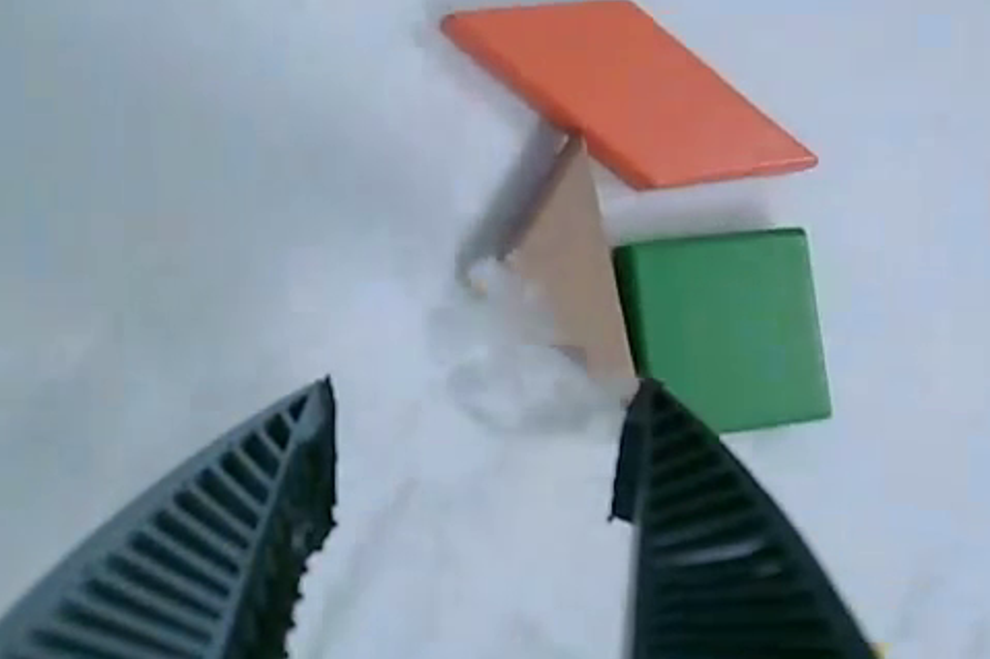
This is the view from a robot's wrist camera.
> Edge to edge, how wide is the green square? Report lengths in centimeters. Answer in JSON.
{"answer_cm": 3.7}
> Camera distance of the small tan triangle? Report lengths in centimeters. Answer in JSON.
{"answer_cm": 17.7}
